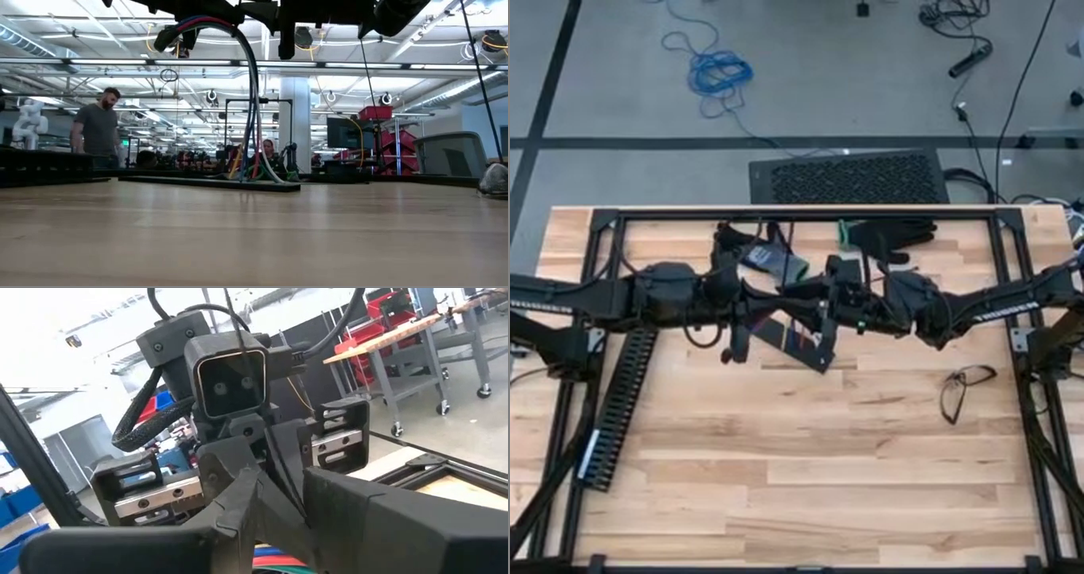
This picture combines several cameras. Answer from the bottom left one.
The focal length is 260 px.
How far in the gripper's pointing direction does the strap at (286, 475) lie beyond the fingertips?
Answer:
2.3 centimetres or so.
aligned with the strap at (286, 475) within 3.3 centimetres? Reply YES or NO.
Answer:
YES.
